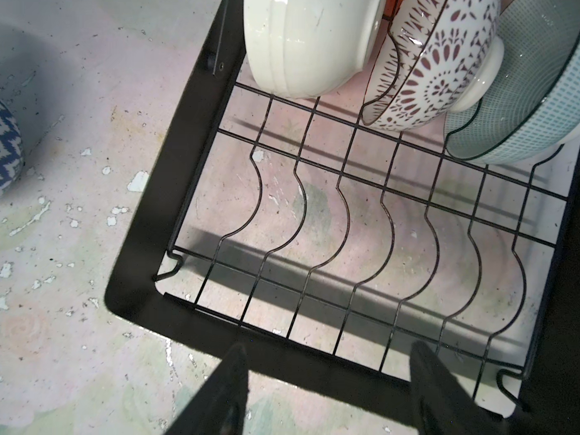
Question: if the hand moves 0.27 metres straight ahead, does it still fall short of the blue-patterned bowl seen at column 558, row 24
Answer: no

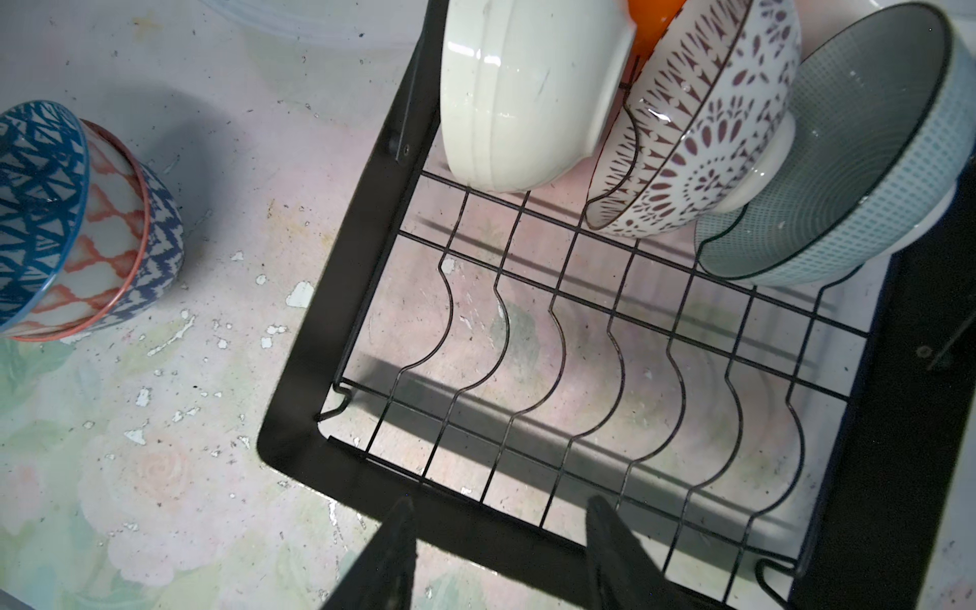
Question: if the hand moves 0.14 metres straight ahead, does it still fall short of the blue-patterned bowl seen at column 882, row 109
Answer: no

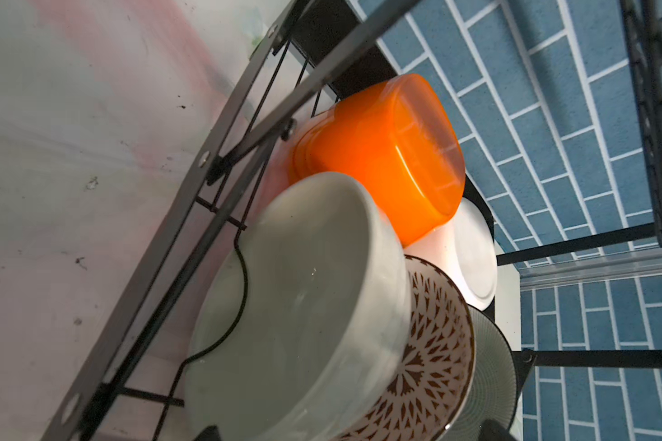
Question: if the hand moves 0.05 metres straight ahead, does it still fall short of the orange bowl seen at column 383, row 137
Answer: yes

